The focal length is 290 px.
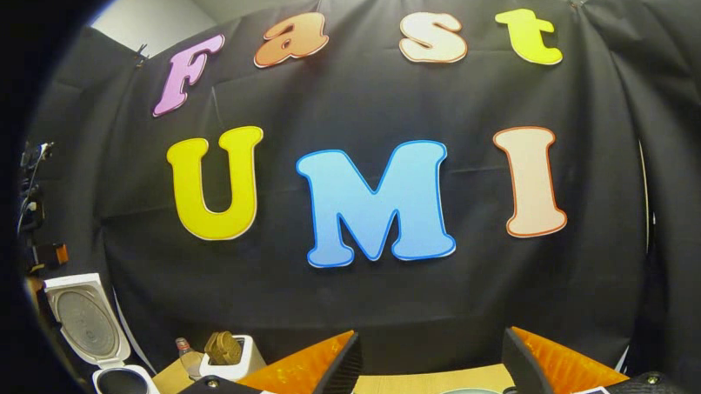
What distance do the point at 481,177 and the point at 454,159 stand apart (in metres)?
0.082

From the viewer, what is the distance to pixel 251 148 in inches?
28.30

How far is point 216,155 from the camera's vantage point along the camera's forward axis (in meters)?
0.733

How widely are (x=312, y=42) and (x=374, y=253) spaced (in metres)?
0.711

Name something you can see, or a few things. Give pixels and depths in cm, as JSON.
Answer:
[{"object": "white toaster", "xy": [248, 360], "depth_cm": 49.4}]

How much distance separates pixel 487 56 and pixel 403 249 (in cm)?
64.6

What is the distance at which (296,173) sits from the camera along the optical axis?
693 mm

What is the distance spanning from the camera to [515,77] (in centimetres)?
60.0

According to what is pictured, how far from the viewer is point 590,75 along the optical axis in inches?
21.01

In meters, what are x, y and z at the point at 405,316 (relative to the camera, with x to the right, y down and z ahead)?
(0.121, 0.329, 0.612)

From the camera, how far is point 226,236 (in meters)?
0.711

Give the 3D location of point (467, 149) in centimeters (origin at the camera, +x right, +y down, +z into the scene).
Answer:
(27.3, -13.5, 61.3)

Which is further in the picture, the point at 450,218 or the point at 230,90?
the point at 230,90

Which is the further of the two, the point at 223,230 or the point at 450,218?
the point at 223,230

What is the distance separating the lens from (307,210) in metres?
0.681

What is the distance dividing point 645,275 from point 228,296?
3.994 feet

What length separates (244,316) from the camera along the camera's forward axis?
0.697 meters
